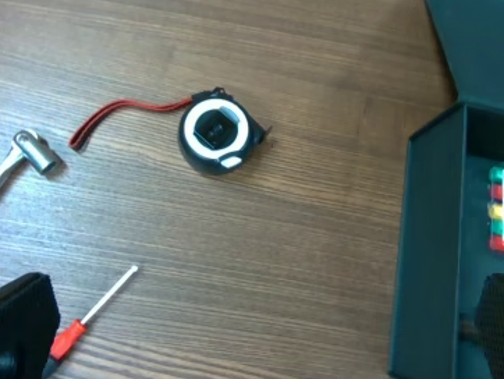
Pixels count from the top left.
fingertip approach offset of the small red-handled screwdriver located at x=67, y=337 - 12.8 centimeters
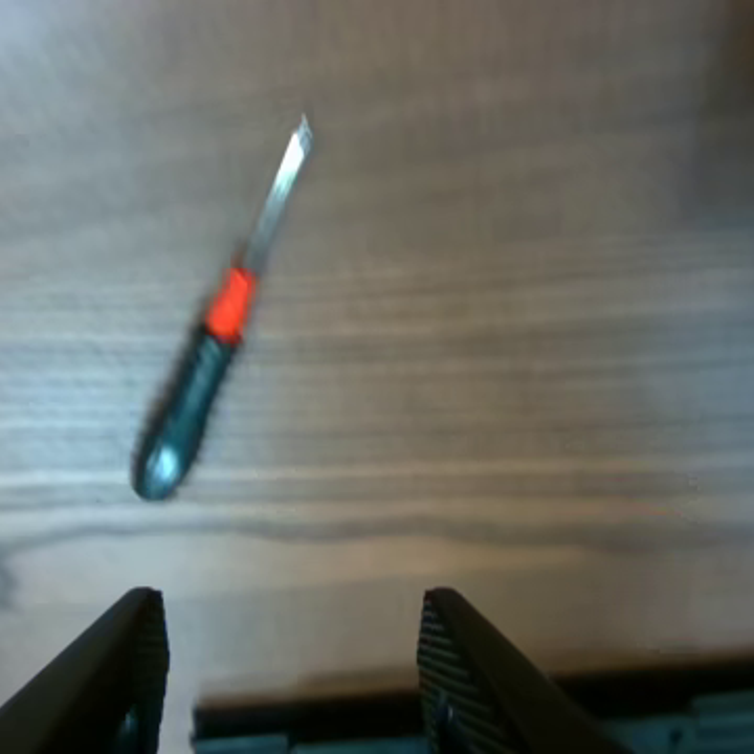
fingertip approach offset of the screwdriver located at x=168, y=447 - 13.8 centimeters
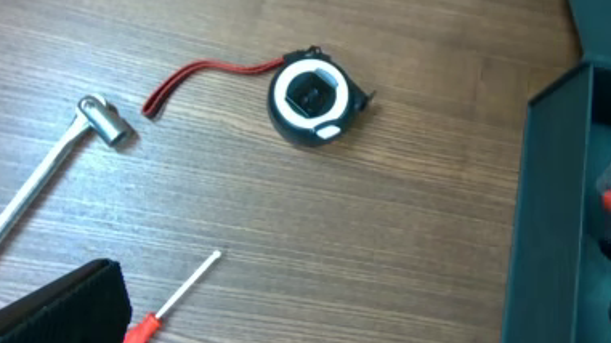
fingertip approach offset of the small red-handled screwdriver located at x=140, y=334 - 12.9 centimeters
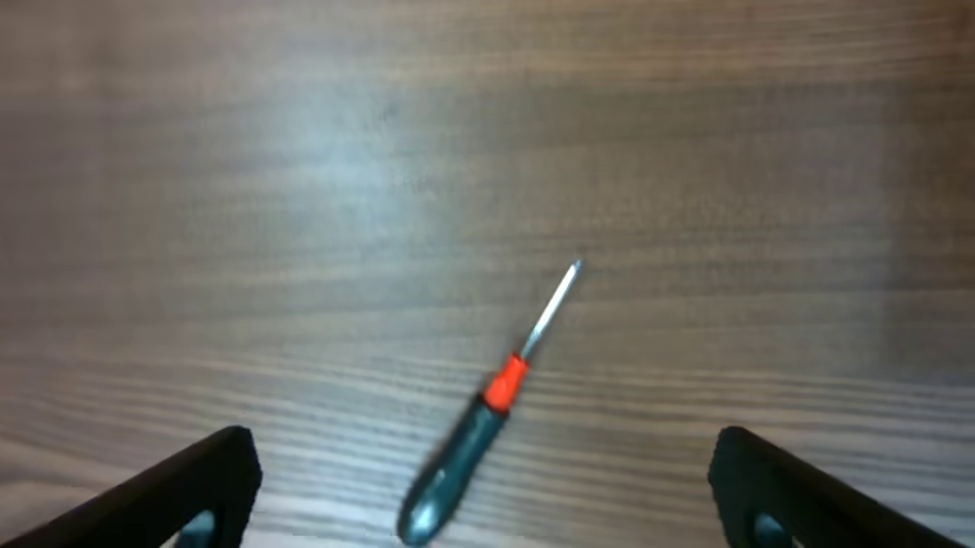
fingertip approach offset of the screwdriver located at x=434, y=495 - 7.7 centimeters
